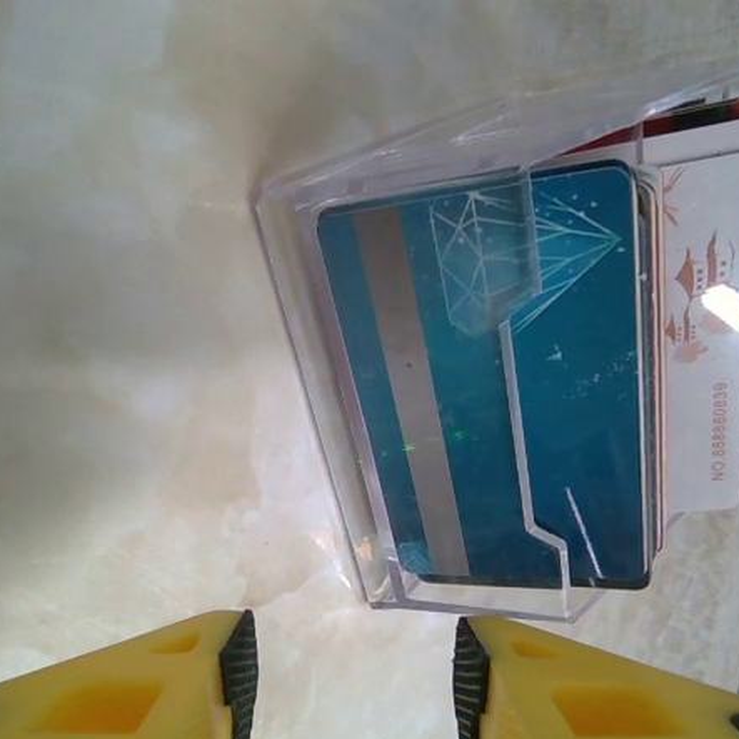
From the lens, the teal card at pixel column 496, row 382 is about 4.9 in away.
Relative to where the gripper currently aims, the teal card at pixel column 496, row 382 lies 1.0 in to the right and 0.8 in up.
